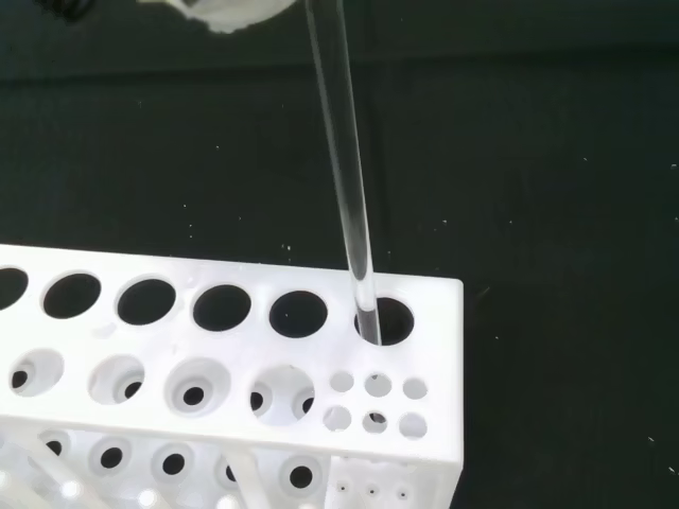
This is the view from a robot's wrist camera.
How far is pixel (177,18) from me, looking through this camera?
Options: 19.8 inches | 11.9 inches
19.8 inches
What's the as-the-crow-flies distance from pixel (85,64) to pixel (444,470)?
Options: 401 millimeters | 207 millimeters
401 millimeters
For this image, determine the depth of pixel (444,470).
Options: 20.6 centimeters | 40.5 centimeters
20.6 centimeters
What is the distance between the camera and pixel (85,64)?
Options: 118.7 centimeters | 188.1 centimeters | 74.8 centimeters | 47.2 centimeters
47.2 centimeters
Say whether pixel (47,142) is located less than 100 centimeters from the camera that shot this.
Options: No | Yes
Yes
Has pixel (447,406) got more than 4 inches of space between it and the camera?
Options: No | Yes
Yes
